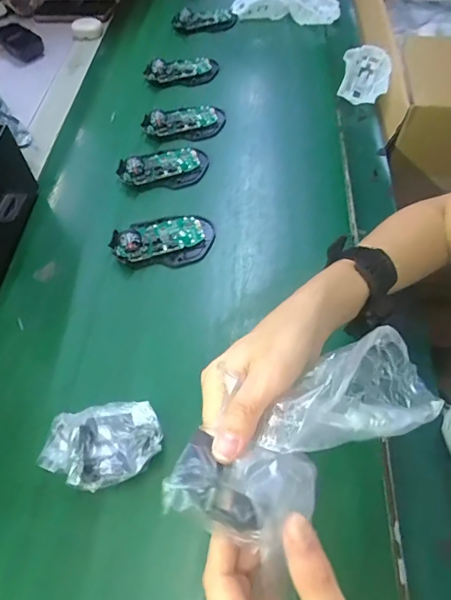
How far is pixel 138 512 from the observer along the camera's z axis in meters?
0.378

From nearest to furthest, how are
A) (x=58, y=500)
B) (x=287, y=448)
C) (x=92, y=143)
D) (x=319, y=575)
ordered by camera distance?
(x=319, y=575), (x=287, y=448), (x=58, y=500), (x=92, y=143)

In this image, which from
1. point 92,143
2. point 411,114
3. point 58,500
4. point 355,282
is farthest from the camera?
point 92,143

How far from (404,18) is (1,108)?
1.049 m

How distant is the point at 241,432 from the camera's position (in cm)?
24.1

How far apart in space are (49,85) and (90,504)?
2.286 ft

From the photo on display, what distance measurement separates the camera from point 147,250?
49.1 centimetres

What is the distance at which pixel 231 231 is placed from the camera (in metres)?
0.521

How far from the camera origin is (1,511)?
367 mm

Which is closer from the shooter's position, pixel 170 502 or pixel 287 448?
pixel 170 502

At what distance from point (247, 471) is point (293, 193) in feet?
1.452

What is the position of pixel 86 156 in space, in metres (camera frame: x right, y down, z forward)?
(-0.213, -0.220, 0.676)

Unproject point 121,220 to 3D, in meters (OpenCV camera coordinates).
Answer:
(-0.131, -0.100, 0.553)

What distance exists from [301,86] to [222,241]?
0.479 meters

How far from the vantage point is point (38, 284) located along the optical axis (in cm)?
48.6

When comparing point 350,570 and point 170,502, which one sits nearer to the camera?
point 170,502

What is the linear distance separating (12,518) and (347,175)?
52.7 centimetres

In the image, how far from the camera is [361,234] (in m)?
0.517

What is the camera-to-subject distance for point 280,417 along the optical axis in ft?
0.816

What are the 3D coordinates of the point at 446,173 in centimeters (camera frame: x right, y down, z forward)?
(36.1, -20.6, 71.7)

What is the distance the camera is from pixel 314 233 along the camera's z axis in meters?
0.525

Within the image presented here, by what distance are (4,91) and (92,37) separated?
0.206m
